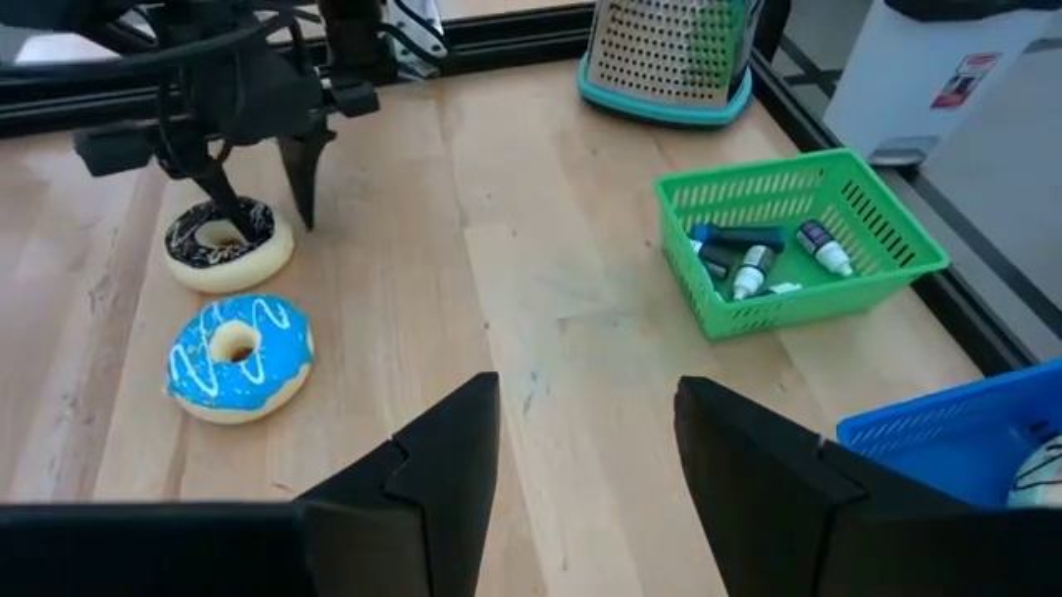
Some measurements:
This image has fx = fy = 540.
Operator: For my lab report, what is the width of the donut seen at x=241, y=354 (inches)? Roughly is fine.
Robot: 3 inches.
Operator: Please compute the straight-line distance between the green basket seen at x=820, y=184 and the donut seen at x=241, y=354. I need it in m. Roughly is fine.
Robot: 0.41 metres.
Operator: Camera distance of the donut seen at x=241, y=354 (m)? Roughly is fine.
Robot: 0.33 metres.
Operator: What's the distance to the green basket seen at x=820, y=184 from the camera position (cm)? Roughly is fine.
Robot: 39 centimetres.
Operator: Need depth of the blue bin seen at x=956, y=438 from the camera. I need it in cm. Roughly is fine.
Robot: 31 centimetres.
